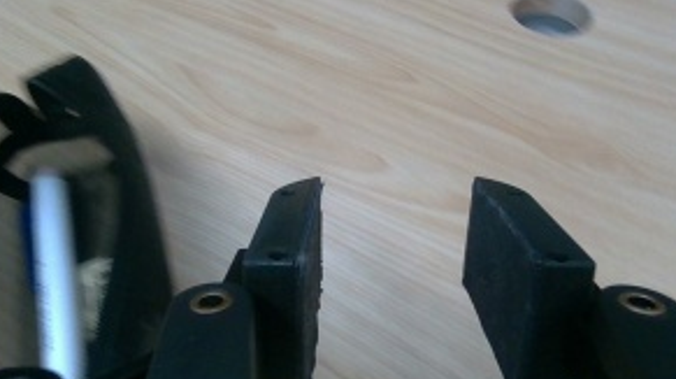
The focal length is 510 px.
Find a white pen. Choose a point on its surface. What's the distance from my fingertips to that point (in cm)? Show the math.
Where the fingertips would meet: at (385, 229), depth ≈ 11.2 cm
White pen: at (59, 270), depth ≈ 19.8 cm
Forward = object depth − fingertip depth = 19.8 − 11.2 = 8.6 cm
Right of the fingertips ≈ -12.1 cm
Down from the fingertips ≈ 2.2 cm
Total distance = √(forward² + right² + down²) = √(8.6² + (-12.1)² + 2.2²) = 15.0 cm
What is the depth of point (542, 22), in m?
0.321
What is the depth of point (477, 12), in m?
0.318
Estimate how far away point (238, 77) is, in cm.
28.7
